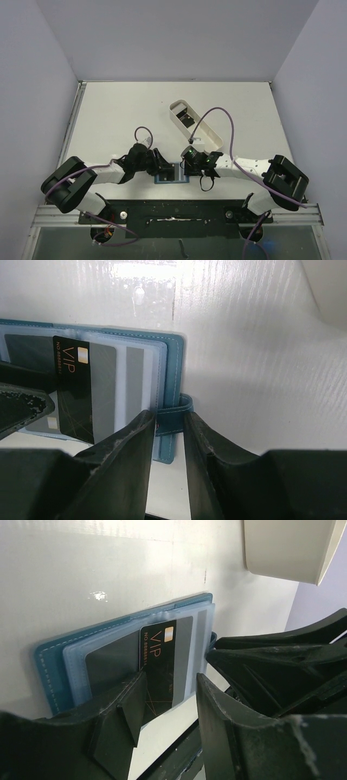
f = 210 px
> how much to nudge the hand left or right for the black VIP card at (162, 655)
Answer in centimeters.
0.6 left
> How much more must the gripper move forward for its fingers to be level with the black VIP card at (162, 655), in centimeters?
2.0
